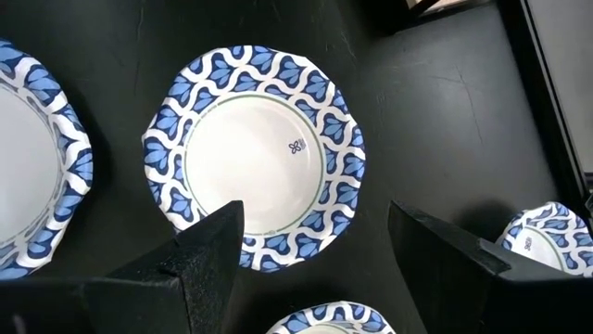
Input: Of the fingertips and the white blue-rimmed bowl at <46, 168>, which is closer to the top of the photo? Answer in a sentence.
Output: The white blue-rimmed bowl at <46, 168> is nearer the top of the photo than the fingertips.
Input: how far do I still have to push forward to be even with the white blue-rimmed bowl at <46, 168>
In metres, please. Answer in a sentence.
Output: The forward distance from the fingertips along the tool axis to the white blue-rimmed bowl at <46, 168> is 0.117m.
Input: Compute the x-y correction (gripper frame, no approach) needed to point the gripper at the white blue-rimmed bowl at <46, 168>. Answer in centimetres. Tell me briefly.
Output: Move 20.1cm left and 2.7cm down.
